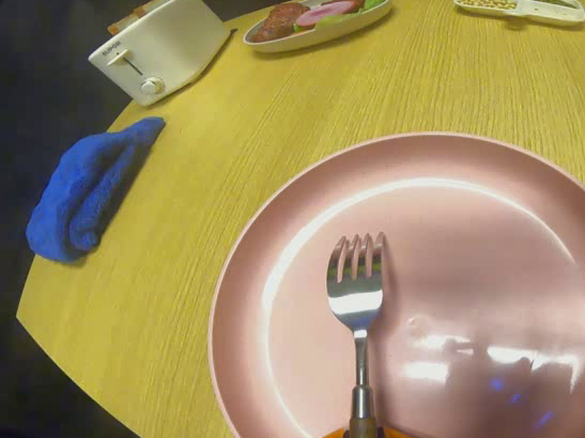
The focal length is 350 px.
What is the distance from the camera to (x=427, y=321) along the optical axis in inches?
5.62

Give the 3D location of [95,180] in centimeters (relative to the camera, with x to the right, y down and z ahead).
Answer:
(-20.5, -5.8, 32.4)

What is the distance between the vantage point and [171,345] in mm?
210

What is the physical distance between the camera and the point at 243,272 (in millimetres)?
186

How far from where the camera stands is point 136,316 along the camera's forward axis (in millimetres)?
243

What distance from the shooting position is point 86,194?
314mm

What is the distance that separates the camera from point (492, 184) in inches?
6.15

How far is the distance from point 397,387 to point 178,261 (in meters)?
0.183

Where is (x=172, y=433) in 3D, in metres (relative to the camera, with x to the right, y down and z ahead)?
(-0.086, 0.145, 0.174)

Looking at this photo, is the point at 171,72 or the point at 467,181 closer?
the point at 467,181

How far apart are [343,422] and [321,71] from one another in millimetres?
333

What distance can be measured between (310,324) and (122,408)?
0.175 meters

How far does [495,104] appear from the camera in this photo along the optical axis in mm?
208

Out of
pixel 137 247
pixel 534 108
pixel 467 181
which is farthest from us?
pixel 137 247

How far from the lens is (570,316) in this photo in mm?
109

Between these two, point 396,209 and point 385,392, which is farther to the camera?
point 396,209

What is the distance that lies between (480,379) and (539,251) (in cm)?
7.4

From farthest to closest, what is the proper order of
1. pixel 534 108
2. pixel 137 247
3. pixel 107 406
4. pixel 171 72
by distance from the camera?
pixel 171 72, pixel 137 247, pixel 107 406, pixel 534 108

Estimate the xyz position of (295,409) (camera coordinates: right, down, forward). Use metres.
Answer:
(-0.002, 0.101, 0.142)

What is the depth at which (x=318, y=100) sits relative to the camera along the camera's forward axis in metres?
0.287

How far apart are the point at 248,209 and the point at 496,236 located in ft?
0.522

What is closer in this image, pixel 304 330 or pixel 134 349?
pixel 304 330

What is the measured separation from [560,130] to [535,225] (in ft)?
0.323
